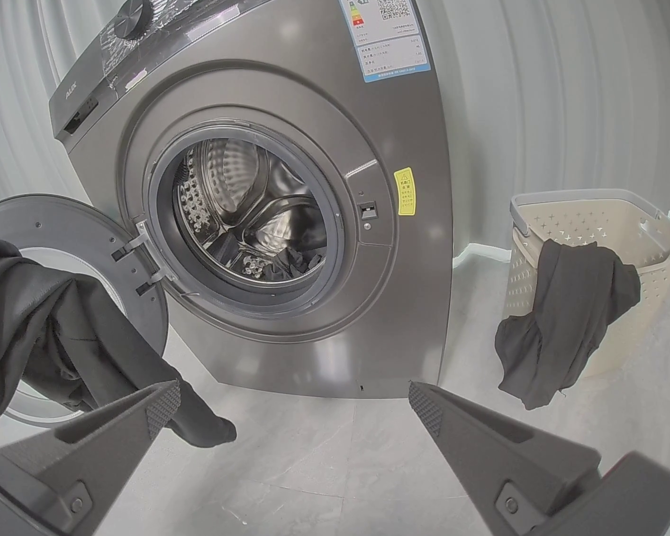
Could you estimate how far the spot at pixel 158,320 is from the camera, in inches? Use a full sentence.
Along the camera's viewing axis, the spot at pixel 158,320 is 15.5 inches out.
Could you estimate how far the spot at pixel 131,192 is from the camera, in inches? Use a full sentence.
The range from the camera to the spot at pixel 131,192 is 12.6 inches.
How far off is the spot at pixel 310,354 from whoever took this picture, in inches? Use a full sentence.
The spot at pixel 310,354 lies at roughly 18.8 inches from the camera.
The spot at pixel 354,101 or the spot at pixel 198,317, which one's closer? Use a full sentence.
Of the spot at pixel 198,317 and the spot at pixel 354,101, the shallower in depth is the spot at pixel 354,101.
how far away is the spot at pixel 164,461 from the camera in this shot
[inches] Use a full sentence.
The depth of the spot at pixel 164,461 is 17.9 inches.
